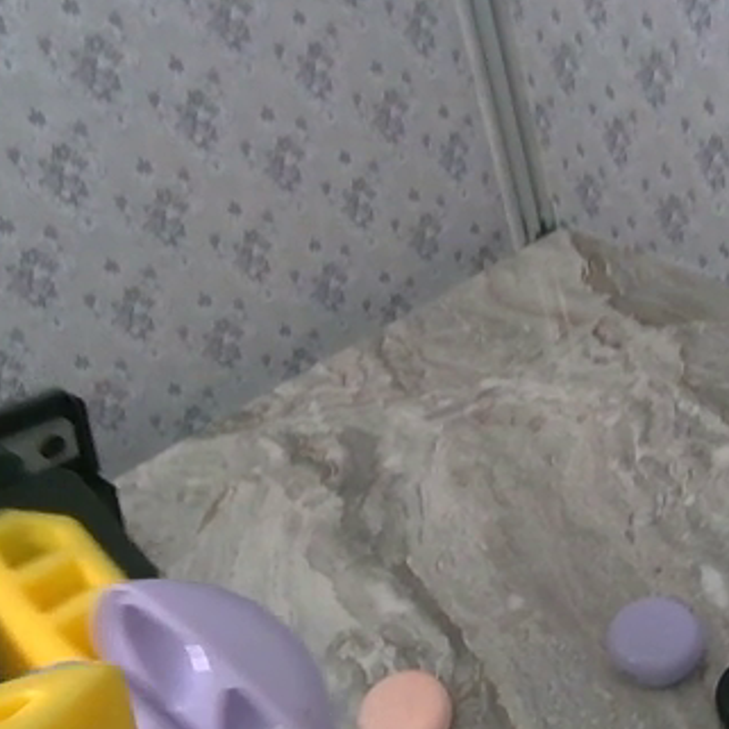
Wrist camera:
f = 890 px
Operator: Which half of the photo should I crop off to remove the lilac disc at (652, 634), right or left?
Robot: right
Operator: If the lilac disc were pushed to the right in the image, would it end up nearer the photo's centre?
Robot: no
